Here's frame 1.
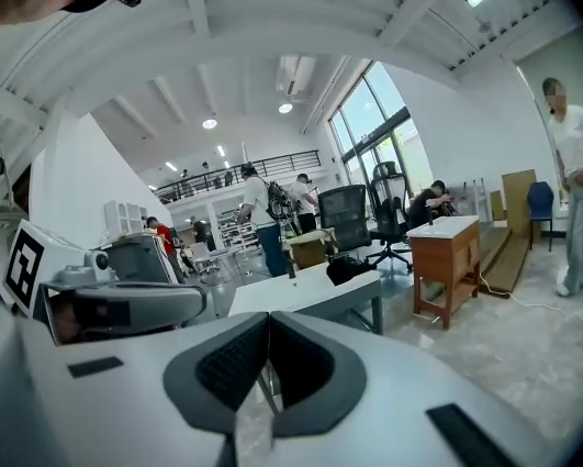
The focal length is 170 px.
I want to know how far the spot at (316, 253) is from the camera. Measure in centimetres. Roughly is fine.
128 cm
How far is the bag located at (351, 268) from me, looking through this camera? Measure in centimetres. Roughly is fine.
86 cm
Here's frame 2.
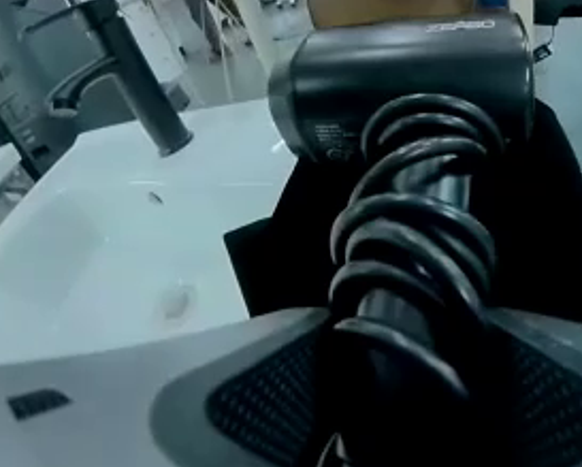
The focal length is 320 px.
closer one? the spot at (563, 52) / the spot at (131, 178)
the spot at (131, 178)
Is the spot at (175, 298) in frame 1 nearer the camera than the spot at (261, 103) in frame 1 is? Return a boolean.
true
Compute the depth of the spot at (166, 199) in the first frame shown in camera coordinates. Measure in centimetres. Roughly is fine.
517 cm
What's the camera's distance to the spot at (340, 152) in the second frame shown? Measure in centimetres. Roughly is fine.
12 cm
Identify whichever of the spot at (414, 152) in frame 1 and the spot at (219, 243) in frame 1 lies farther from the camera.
the spot at (219, 243) in frame 1
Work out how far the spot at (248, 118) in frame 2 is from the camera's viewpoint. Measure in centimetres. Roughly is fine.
36 cm
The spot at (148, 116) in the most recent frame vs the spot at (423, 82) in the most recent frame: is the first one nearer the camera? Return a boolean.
false
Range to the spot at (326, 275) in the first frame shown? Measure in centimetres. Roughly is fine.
96 cm
